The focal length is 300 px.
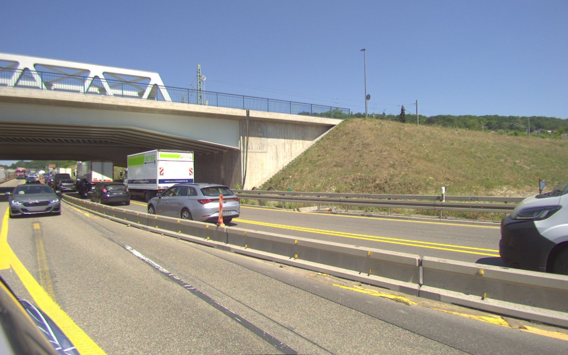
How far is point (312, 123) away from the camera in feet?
99.5

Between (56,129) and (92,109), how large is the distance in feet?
12.9

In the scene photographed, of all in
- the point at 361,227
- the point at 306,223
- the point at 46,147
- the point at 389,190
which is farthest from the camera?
the point at 46,147

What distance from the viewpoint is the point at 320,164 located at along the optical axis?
80.8 ft

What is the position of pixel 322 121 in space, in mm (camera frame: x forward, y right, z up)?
(30858, 4443, 5553)

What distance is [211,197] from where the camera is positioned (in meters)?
9.00

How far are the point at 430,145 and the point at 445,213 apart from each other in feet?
54.0

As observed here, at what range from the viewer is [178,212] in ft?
32.5

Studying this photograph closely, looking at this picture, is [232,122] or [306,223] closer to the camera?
[306,223]

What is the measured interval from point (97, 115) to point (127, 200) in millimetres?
9394

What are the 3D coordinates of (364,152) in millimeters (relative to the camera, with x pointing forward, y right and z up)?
(23297, 6686, 1866)

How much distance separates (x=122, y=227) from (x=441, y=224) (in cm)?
1086

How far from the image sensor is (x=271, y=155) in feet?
95.6

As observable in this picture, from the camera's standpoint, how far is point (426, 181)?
19.1 m

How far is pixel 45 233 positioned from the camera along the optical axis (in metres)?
8.87

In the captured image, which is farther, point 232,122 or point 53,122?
point 232,122

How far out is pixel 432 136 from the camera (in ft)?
104

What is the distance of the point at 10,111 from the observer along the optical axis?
68.1 ft

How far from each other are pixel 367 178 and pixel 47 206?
56.8 ft

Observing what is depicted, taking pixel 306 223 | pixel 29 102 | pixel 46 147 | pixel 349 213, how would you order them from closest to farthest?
pixel 306 223, pixel 349 213, pixel 29 102, pixel 46 147

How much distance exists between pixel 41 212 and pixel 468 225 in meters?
17.9

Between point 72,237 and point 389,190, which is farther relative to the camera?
point 389,190

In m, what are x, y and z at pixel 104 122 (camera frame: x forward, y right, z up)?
(23.35, -13.82, 4.13)
